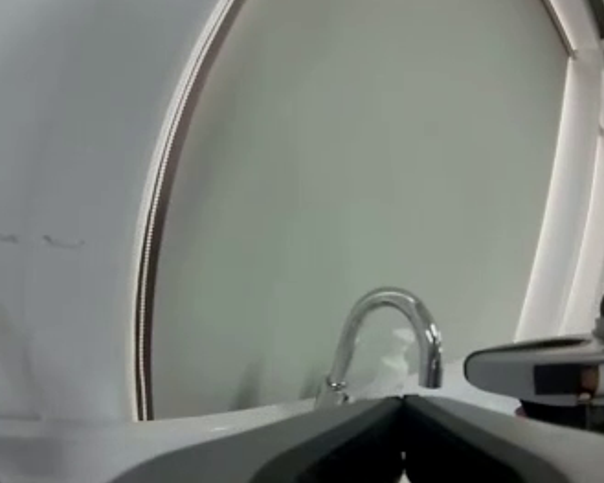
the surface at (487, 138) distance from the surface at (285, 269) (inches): 30.1
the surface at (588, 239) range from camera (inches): 56.2
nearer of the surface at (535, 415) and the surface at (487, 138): surface at (535, 415)
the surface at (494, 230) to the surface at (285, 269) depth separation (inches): 12.4
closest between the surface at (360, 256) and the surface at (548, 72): surface at (360, 256)
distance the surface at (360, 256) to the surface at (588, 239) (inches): 89.0
